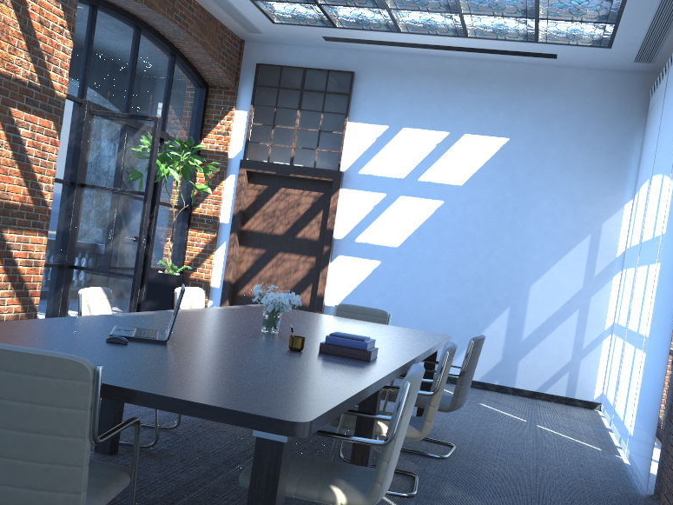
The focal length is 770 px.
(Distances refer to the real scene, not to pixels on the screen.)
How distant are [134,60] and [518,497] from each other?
20.6 feet

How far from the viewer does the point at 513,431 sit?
22.9ft

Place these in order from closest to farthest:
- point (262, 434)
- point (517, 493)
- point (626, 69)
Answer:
1. point (262, 434)
2. point (517, 493)
3. point (626, 69)

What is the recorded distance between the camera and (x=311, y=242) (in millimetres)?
10049

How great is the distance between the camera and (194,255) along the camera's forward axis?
10.3 m

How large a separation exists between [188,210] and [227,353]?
6.80 m

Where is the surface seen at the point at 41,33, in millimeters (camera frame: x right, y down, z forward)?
(-2401, -1776, 6370)

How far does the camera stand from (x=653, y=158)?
7806 mm

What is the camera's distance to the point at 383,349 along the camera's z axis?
4866mm

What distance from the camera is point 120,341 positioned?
3523 mm

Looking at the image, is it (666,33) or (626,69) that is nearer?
(666,33)

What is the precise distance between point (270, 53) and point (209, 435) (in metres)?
6.27

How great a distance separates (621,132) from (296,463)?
7.08 metres

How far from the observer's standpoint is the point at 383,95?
9831mm

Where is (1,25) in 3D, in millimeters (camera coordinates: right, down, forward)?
(-2531, -1708, 5919)

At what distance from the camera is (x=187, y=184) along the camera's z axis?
1031 centimetres

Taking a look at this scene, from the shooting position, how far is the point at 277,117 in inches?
399

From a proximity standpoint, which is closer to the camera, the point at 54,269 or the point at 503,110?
the point at 54,269

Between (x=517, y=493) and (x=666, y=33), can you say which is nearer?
(x=517, y=493)

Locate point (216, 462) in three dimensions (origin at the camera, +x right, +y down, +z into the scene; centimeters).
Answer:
(-73, 128, 466)

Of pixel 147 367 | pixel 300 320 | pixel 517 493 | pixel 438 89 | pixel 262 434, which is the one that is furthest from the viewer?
pixel 438 89

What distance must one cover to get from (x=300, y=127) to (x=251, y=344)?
20.4 feet

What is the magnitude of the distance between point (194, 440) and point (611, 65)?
6.62 m
